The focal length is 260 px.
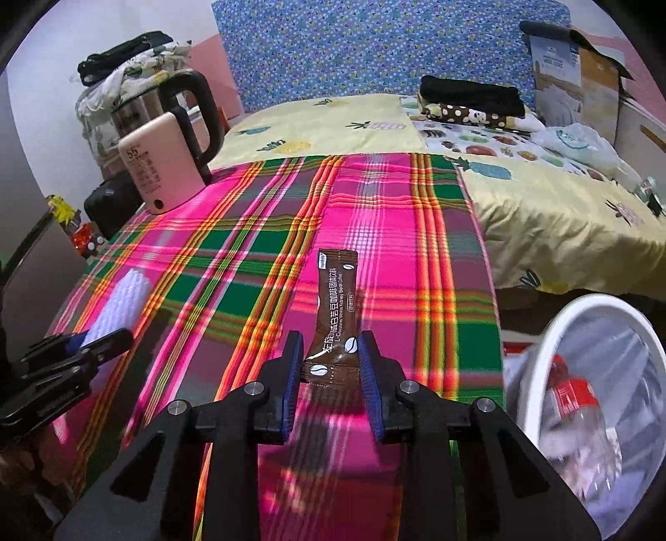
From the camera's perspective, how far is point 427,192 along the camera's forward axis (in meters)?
0.274

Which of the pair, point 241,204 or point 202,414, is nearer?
point 202,414

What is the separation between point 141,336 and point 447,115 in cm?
102.1

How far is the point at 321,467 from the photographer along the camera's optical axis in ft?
0.378

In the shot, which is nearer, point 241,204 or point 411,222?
point 411,222

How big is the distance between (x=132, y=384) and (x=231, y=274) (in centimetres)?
14.4

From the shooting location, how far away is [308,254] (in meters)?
0.233

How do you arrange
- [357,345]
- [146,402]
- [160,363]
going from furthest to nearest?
[160,363], [146,402], [357,345]

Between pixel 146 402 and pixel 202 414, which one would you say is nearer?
pixel 202 414

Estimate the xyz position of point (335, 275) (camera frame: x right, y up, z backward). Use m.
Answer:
(0.006, 0.001, -0.149)

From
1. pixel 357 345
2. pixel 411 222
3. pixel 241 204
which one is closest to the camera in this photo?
pixel 357 345

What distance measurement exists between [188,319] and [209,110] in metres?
0.316

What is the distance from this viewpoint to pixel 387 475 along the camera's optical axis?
0.106m

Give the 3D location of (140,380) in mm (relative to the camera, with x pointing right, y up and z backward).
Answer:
(-159, -89, -166)

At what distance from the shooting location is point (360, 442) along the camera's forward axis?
122mm

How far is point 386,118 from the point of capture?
79.6cm

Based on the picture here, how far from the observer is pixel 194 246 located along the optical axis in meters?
0.279

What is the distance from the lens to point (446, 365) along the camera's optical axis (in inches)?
5.67

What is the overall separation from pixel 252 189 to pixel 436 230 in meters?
0.258

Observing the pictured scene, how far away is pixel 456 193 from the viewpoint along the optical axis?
10.44 inches

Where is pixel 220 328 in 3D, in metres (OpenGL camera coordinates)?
(-0.085, -0.042, -0.194)

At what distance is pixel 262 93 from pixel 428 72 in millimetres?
871

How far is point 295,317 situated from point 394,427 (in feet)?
0.444
